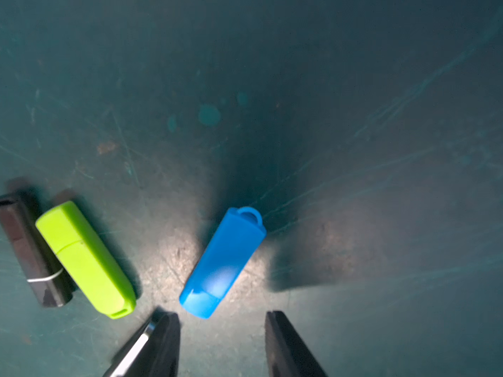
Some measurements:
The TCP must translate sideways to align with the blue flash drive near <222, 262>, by 0.2 centimeters right.
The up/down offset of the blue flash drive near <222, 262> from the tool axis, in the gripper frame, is 2.1 centimeters up.
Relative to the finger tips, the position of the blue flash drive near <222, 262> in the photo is higher.
